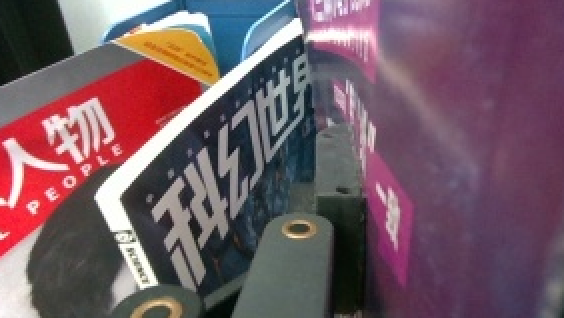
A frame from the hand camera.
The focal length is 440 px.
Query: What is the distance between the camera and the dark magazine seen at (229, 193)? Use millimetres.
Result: approximately 187 millimetres
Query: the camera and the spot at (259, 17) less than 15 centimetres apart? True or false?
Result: false
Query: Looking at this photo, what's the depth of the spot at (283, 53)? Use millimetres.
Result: approximately 225 millimetres
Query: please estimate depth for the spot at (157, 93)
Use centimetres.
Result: approximately 25 centimetres
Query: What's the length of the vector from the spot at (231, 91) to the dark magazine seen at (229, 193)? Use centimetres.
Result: approximately 4 centimetres
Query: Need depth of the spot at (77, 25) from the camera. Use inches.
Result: approximately 68 inches
